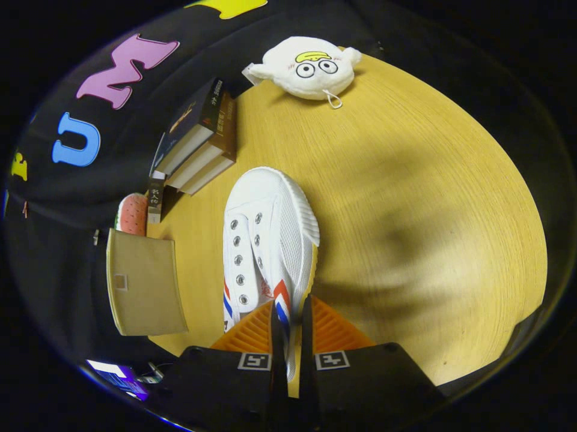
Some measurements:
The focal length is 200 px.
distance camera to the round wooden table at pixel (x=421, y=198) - 15 cm
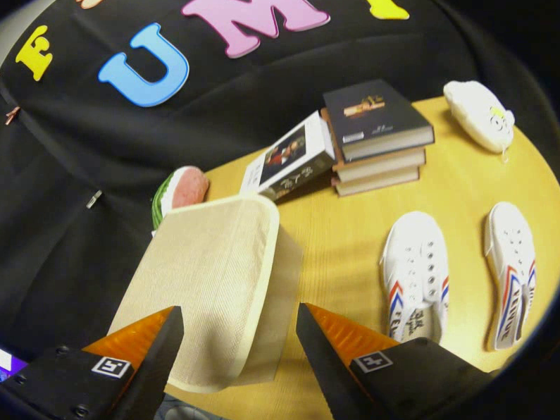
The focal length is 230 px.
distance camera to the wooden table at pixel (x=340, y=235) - 40 cm
